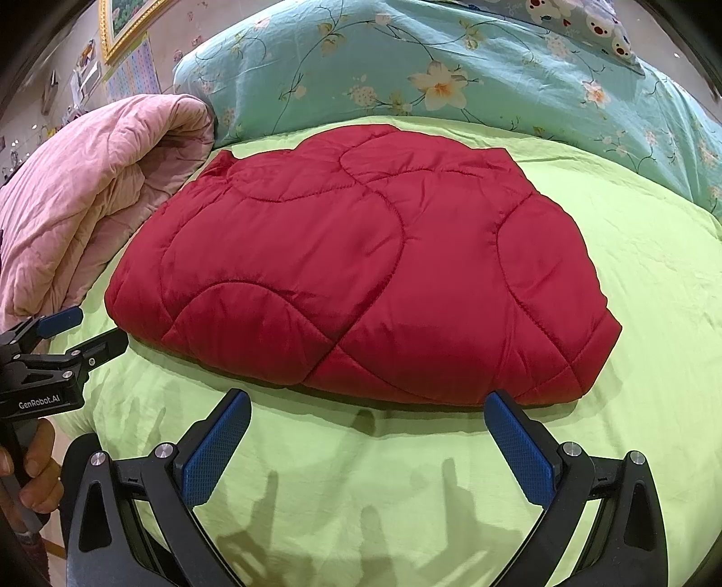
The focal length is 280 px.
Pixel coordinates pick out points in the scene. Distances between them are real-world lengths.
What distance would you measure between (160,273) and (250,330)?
117 mm

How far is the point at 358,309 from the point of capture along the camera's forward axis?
145 millimetres

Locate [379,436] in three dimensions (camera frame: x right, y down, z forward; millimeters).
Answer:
(8, 80, 176)

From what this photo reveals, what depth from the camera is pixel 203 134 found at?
1.696ft

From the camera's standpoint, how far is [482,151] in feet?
0.98

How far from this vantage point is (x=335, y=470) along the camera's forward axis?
0.539ft

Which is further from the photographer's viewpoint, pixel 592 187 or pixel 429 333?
pixel 592 187

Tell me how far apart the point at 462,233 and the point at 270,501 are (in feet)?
0.70

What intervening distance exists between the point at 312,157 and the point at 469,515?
12.35 inches

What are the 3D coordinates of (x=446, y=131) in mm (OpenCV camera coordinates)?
(147, -339, 424)

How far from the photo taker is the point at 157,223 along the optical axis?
0.792 feet

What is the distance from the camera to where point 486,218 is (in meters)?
0.17

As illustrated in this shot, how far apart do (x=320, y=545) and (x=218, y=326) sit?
0.522ft

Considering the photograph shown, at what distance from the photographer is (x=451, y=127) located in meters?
0.42

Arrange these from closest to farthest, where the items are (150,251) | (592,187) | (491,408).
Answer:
(491,408)
(150,251)
(592,187)

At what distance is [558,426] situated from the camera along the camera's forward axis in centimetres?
15.1

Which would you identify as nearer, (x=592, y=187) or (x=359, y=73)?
(x=592, y=187)
